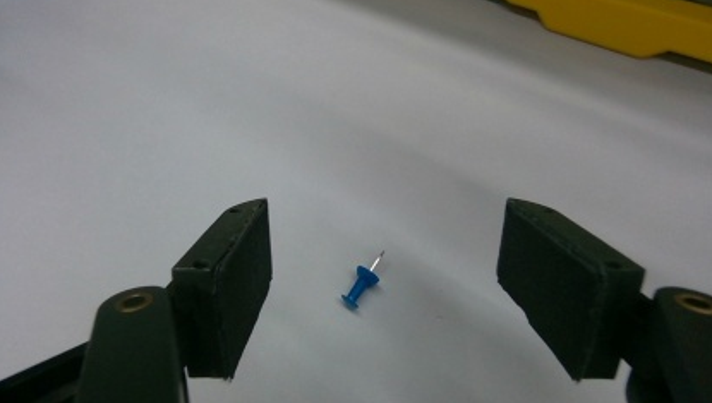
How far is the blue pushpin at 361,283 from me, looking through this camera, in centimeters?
~13.3 cm.

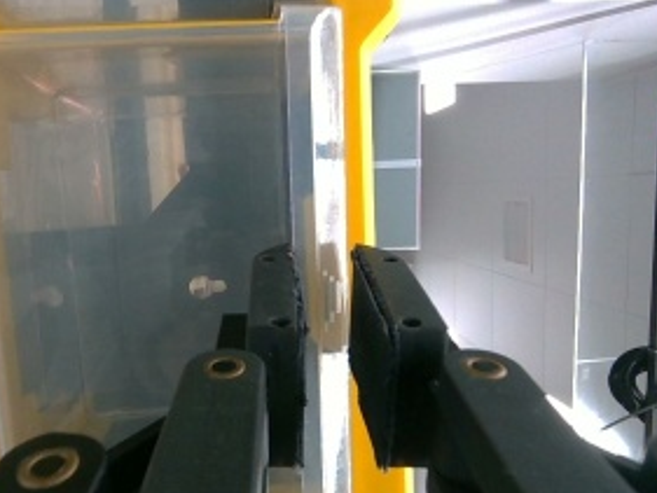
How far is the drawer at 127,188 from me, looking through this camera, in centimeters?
~9.8 cm.

